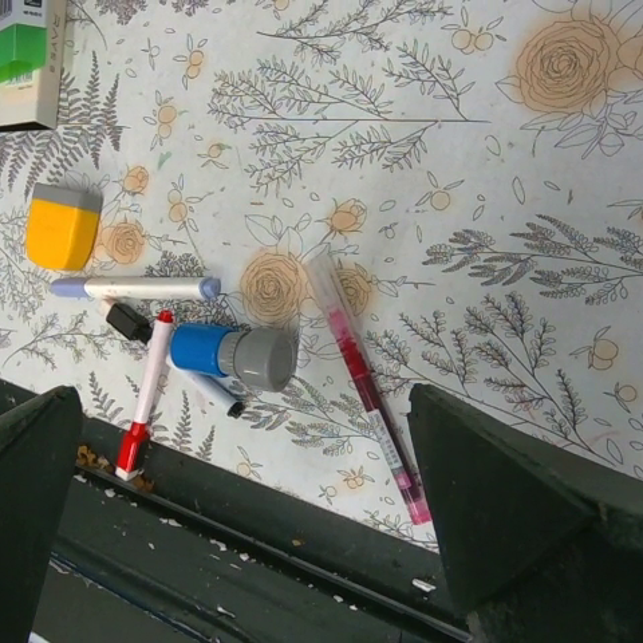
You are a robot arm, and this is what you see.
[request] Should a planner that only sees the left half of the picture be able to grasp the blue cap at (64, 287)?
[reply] yes
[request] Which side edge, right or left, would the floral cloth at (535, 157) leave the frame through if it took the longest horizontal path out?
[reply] left
